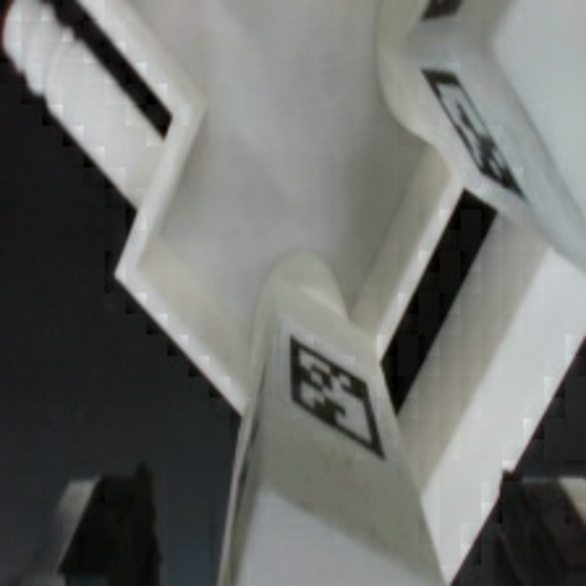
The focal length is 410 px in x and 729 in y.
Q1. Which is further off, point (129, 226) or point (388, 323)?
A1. point (129, 226)

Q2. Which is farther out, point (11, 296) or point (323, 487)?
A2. point (11, 296)

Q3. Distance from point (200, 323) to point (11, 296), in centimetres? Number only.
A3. 7.2

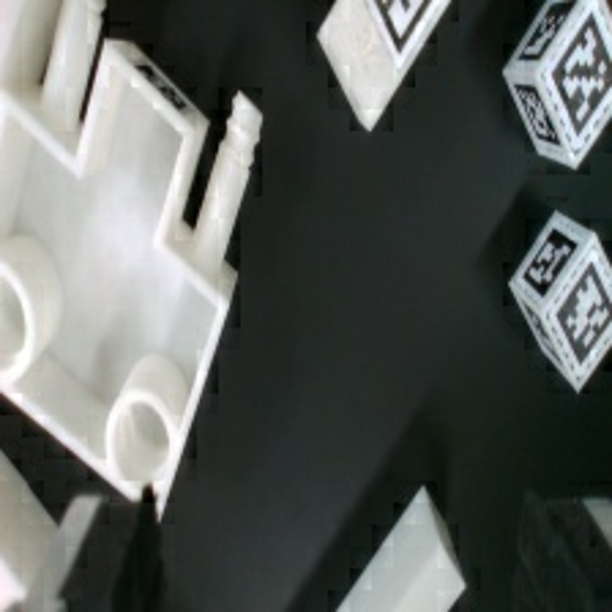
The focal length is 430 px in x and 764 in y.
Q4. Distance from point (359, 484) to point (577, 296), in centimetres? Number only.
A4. 11.9

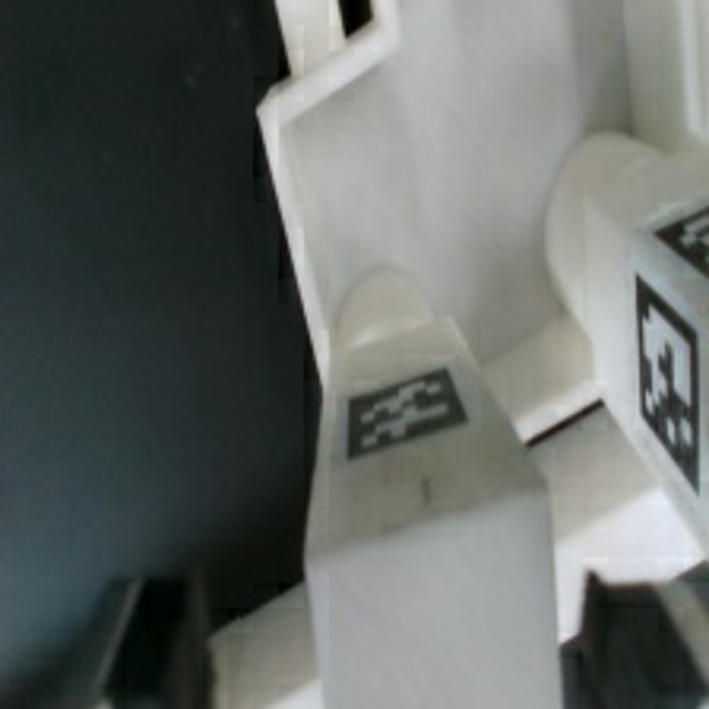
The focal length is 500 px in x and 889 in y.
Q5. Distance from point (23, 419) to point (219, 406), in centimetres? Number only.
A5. 6.1

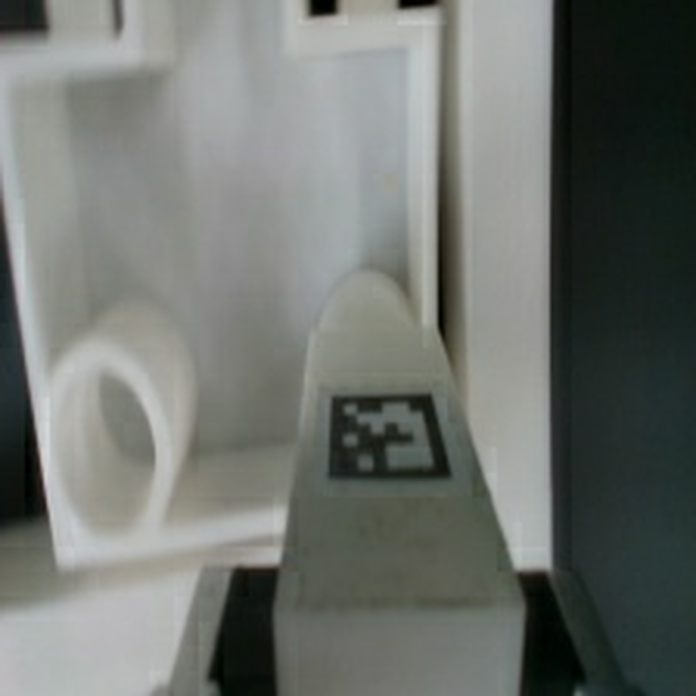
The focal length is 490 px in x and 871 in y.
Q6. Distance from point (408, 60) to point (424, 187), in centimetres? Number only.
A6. 3.1

